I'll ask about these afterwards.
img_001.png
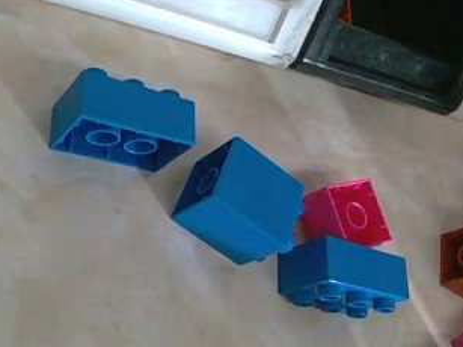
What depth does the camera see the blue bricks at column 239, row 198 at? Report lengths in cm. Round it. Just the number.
23

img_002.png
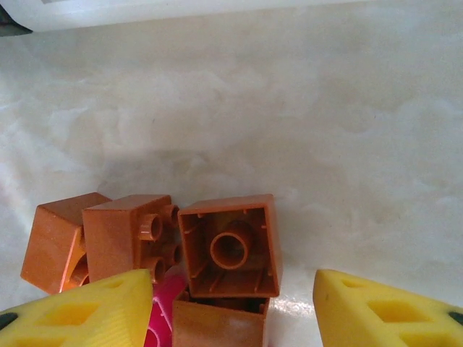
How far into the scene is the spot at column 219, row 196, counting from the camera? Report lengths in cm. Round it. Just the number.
12

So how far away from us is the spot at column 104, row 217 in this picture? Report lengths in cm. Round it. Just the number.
10

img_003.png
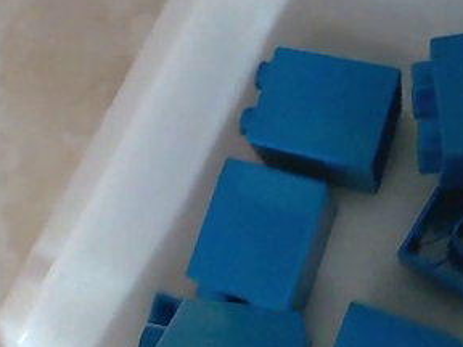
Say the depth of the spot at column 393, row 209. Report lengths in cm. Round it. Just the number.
21

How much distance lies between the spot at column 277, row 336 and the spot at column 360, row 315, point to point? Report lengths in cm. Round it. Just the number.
8

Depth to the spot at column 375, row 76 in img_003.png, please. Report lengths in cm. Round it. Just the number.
19

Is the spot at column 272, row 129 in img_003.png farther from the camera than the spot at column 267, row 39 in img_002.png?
yes

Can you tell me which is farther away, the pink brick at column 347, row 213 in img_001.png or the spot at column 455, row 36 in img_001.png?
spot at column 455, row 36 in img_001.png

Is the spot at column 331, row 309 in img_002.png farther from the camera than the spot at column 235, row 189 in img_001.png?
no

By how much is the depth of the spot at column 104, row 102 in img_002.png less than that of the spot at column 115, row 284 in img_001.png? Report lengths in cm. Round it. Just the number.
9

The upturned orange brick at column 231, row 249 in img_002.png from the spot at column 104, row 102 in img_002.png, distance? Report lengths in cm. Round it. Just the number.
9

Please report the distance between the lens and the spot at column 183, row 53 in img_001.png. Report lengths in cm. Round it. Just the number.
28

